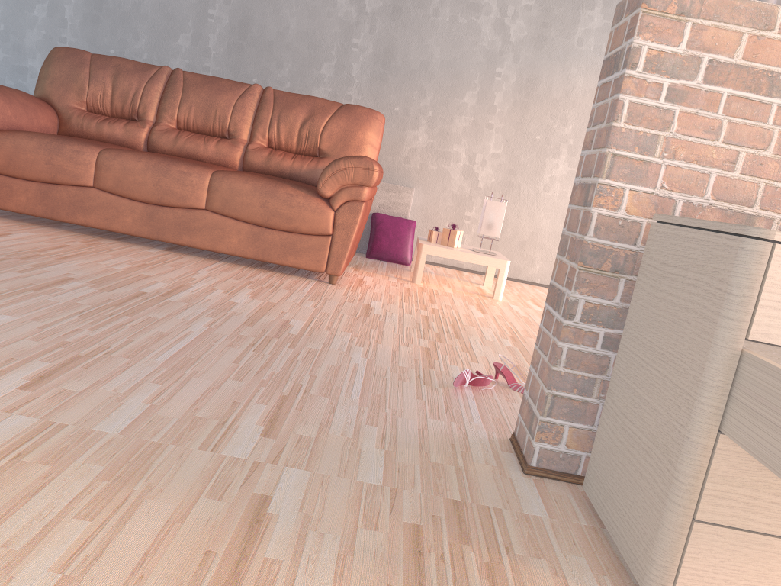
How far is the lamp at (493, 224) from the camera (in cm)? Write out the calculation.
Edges: (492, 193), (479, 253)
True size ~ 37.6 cm
Size in the image = sqrt((492 - 479)**2 + (253 - 193)**2) = 61 px
Focal length ~ 680 px
Depth = focal length * true size / size in the image = 680 * 37.6 / 61 = 419.1 cm
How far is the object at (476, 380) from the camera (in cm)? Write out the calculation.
Edges: (453, 380), (495, 382)
True size ~ 12.8 cm
Size in the image = sqrt((495 - 453)**2 + (382 - 380)**2) = 42 px
Depth = focal length * true size / size in the image = 680 * 12.8 / 42 = 207.2 cm
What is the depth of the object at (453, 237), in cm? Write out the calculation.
Edges: (455, 224), (449, 246)
True size ~ 14.0 cm
Size in the image = sqrt((455 - 449)**2 + (246 - 224)**2) = 23 px
Depth = focal length * true size / size in the image = 680 * 14.0 / 23 = 413.9 cm
